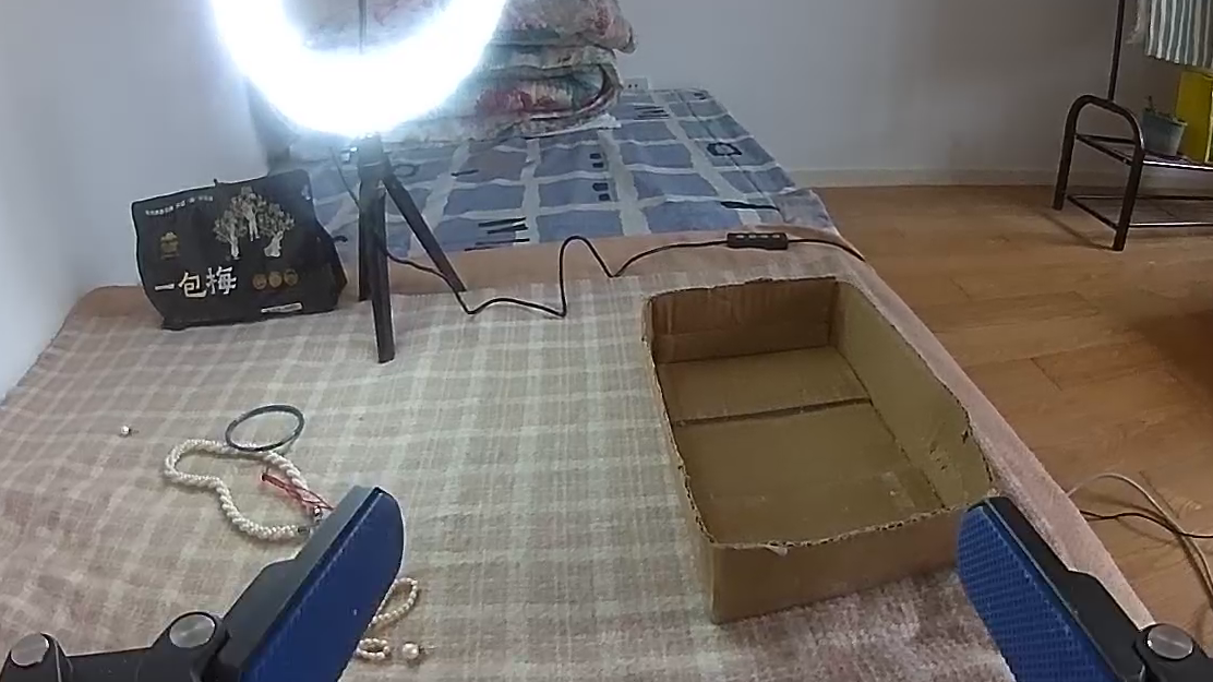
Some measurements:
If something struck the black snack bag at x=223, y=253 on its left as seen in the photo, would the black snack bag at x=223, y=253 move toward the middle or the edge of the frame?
The middle
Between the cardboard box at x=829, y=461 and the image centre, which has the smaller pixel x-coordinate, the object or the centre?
The centre
